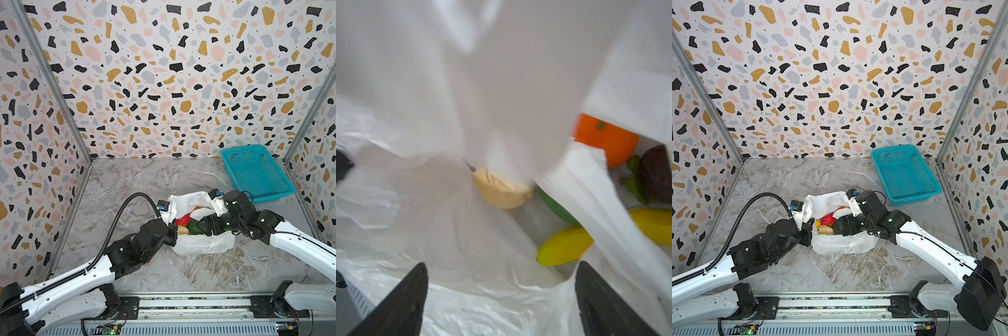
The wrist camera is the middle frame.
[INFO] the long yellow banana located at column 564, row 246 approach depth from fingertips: 8.4 centimetres
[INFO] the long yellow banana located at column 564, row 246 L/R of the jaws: right
